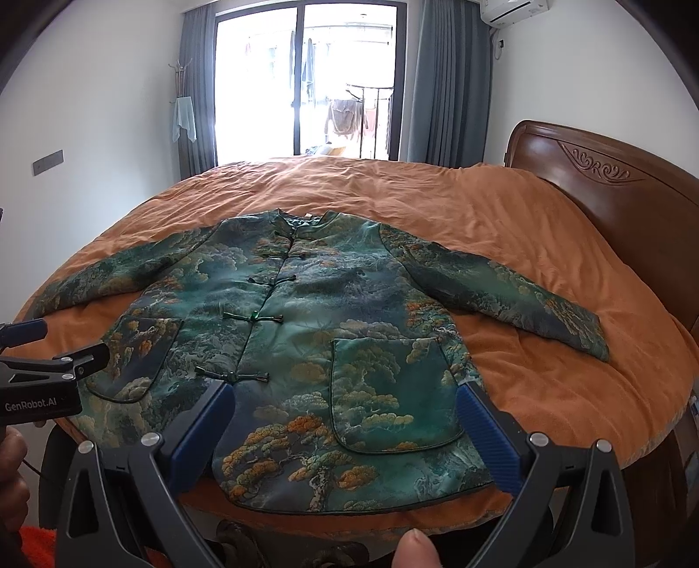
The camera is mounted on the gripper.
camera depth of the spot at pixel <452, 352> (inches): 12
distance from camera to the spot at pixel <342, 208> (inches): 29
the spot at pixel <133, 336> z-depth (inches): 11
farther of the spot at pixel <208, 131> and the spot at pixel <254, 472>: spot at pixel <208, 131>
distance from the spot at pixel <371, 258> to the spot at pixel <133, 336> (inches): 16
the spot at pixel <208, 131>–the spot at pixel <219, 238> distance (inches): 96
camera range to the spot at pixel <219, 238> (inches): 21
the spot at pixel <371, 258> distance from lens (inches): 19
